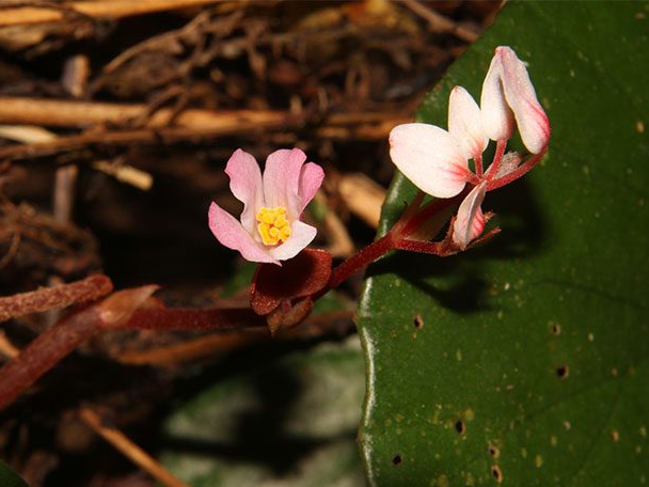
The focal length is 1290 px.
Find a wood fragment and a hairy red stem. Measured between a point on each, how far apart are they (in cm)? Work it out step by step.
Wood fragment: pixel (126, 174), depth ≈ 31.6 cm
Hairy red stem: pixel (41, 357), depth ≈ 25.4 cm
Gap across the image ≈ 4.0 cm
Depth gap = 31.6 − 25.4 = 6.2 cm
Total distance = √(gap across the image² + depth gap²) = √(4.0² + 6.2²) = 7.4 cm
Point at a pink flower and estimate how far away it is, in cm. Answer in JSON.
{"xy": [471, 141], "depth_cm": 21.5}
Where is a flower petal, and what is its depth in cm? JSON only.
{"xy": [523, 101], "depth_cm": 20.9}
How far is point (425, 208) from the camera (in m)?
0.23
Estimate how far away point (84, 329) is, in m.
0.25
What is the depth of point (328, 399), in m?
0.33
